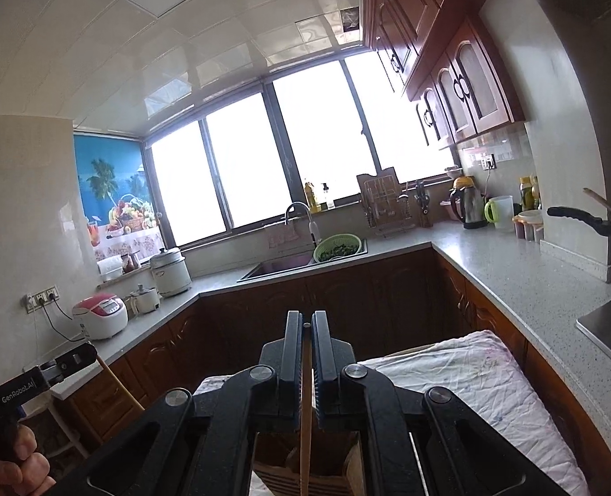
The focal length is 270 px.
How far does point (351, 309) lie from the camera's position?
1.482 metres

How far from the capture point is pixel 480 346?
0.510 m

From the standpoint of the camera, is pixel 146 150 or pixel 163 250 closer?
pixel 163 250

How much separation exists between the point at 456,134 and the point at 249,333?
65.07 inches

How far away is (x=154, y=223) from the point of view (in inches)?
90.33

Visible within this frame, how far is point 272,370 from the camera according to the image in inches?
3.14

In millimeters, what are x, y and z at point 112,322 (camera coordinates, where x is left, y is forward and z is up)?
(984, 1110, -383)

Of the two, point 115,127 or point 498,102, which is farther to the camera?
point 115,127

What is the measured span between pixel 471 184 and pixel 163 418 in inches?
71.96

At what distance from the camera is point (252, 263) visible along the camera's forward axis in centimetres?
214.6

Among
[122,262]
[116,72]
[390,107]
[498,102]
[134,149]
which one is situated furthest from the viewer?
[134,149]

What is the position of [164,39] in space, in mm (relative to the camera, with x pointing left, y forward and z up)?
(788, 1047, 1168)

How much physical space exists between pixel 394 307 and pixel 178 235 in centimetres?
205.0

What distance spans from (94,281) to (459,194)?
2285 millimetres

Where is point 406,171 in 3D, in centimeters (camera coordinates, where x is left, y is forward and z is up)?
(-78.2, 196.3, 58.8)

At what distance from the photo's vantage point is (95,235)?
1.584m

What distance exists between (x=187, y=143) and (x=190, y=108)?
0.339m

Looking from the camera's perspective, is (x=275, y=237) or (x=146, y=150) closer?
(x=275, y=237)

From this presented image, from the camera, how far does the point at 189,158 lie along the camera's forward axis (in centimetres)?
228.1

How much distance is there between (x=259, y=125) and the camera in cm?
212.3

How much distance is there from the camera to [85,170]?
5.032 ft

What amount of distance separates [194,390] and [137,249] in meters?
1.311

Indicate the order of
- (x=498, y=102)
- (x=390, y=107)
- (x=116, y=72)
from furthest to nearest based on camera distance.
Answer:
(x=390, y=107) → (x=116, y=72) → (x=498, y=102)
